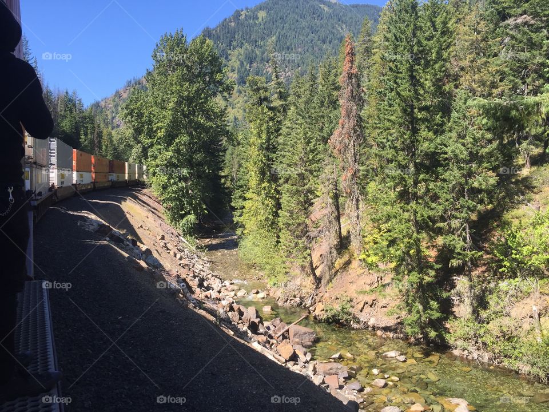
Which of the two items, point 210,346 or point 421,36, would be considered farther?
point 421,36

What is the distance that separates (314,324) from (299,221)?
297 inches

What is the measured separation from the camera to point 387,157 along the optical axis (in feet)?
70.0

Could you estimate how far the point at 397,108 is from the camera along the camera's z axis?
20.9 meters

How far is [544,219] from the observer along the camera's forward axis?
681 inches

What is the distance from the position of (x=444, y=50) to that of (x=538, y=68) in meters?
13.4

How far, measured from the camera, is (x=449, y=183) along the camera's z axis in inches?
784

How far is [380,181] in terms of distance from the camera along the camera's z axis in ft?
78.1

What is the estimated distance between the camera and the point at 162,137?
109ft

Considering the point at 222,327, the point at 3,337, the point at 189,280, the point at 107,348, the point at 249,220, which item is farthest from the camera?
the point at 249,220

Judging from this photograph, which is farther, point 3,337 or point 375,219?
point 375,219

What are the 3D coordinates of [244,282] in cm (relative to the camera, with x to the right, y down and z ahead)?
(-262, 672, 3103)

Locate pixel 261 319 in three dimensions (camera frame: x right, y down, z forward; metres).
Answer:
(-0.78, 6.59, 20.61)

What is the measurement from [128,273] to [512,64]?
35752mm

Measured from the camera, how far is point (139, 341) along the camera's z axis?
8.60 m

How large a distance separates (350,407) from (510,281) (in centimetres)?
1280

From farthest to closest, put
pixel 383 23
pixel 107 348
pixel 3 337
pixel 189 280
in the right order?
pixel 383 23 > pixel 189 280 > pixel 107 348 > pixel 3 337

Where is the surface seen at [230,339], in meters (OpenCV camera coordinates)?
(-1.51, 4.54, 12.12)

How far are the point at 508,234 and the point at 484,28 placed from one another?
23.1 meters

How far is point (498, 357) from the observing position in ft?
59.7

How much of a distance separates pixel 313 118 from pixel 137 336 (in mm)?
47506

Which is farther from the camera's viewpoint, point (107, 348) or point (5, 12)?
point (107, 348)

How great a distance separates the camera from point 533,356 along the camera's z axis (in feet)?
55.0
